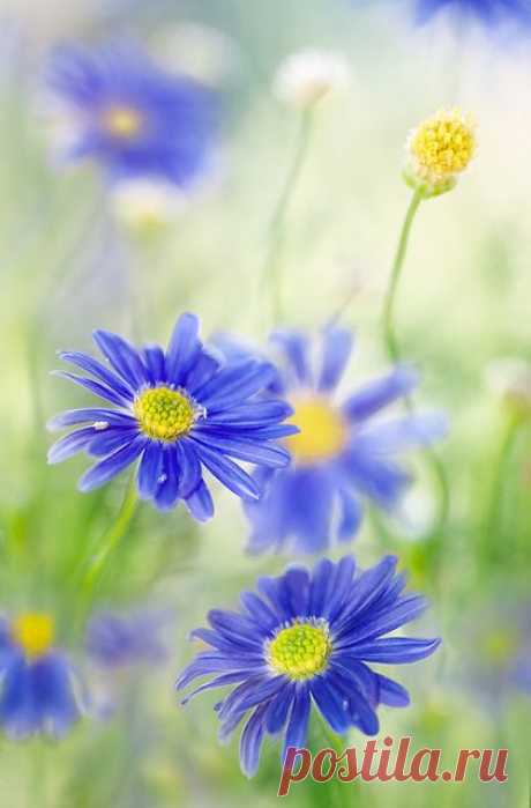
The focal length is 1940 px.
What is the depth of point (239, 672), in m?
0.206
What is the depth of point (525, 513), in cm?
30.4
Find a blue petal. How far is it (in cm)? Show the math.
Location: (245, 449)
Edge pixels: (194, 435), (289, 461)
Span in pixels = sqrt((289 - 194)**2 + (461 - 435)**2) = 98 px
Real span ~ 1.1 cm
Distance = focal length * real span / span in pixels = 1940 * 1.1 / 98 = 21.8 cm
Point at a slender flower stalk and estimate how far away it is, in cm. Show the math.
Location: (427, 182)
Edge pixels: (431, 535), (438, 112)
Span in pixels = sqrt((438 - 431)**2 + (535 - 112)**2) = 423 px
Real span ~ 4.8 cm
Distance = focal length * real span / span in pixels = 1940 * 4.8 / 423 = 22.0 cm
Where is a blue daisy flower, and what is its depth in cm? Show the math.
Location: (308, 653)
Edge pixels: (186, 699), (421, 598)
Span in pixels = sqrt((421 - 186)**2 + (699 - 598)**2) = 256 px
Real span ~ 2.7 cm
Distance = focal length * real span / span in pixels = 1940 * 2.7 / 256 = 20.5 cm
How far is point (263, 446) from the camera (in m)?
0.209
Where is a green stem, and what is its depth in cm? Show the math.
Location: (396, 356)
Edge pixels: (413, 193), (438, 533)
Span in pixels = sqrt((438 - 413)**2 + (533 - 193)**2) = 341 px
Real span ~ 4.1 cm
Distance = focal length * real span / span in pixels = 1940 * 4.1 / 341 = 23.3 cm
